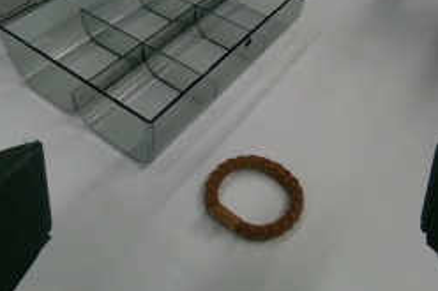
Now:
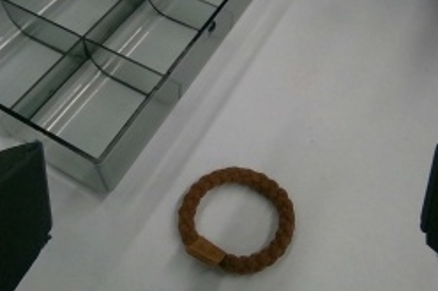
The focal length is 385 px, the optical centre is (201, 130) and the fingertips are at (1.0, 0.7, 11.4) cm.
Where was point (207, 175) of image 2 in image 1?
[232, 158]
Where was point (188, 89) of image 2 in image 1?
[221, 95]
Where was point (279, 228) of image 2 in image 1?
[290, 207]
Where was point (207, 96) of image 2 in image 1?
[237, 102]
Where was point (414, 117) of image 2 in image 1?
[415, 137]
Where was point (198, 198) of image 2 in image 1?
[223, 176]
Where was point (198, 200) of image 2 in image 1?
[223, 177]
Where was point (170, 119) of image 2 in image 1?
[204, 116]
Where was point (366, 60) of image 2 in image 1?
[375, 90]
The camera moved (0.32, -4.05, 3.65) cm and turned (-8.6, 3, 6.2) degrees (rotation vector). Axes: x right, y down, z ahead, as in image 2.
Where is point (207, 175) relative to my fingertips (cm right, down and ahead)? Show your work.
Same point in image 1: (232, 158)
Lens distortion: small
With the camera's turn undone = (232, 158) rotated by (8.6, -3, -6.2) degrees = (212, 98)
Shift in y = 98 − 175 = -77 px
Pixels from centre = 98 − 130 = -32 px
Depth = (focal length × move down − pixels from centre × move ahead) / shift = (385 × (-4.05) − (-32) × 3.65) / (-77) = (-1559.25 − (-116.8)) / (-77) = -1442.45 / (-77) = 18.7 cm
Right of the camera = (x − centre x) × depth / focal length = (207 − 201) × 18.7 / 385 = 0.3 cm
Down from the camera = (y − centre y) × depth / focal length = (175 − 130) × 18.7 / 385 = 2.2 cm
From the fingertips = (right, down, depth) − fingertips = (0.3, 2.2, 18.7) − (1.0, 0.7, 11.4) = (-0.7, 1.5, 7.3) cm
Between the fingers? no
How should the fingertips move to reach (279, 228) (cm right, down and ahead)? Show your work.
Same point in image 1: (290, 207)
Lens distortion: small
With the camera's turn undone = (290, 207) rotated by (8.6, -3, -6.2) degrees = (272, 139)
Shift in y = 139 − 228 = -89 px
Pixels from centre = 139 − 130 = 9 px
Depth = (focal length × move down − pixels from centre × move ahead) / shift = (385 × (-4.05) − 9 × 3.65) / (-89) = (-1559.25 − 32.85) / (-89) = -1592.1 / (-89) = 17.9 cm
Right of the camera = (x − centre x) × depth / focal length = (279 − 201) × 17.9 / 385 = 3.6 cm
Down from the camera = (y − centre y) × depth / focal length = (228 − 130) × 17.9 / 385 = 4.6 cm
From the fingertips = (right, down, depth) − fingertips = (3.6, 4.6, 17.9) − (1.0, 0.7, 11.4) = (2.6, 3.9, 6.5) cm
Between the fingers? no
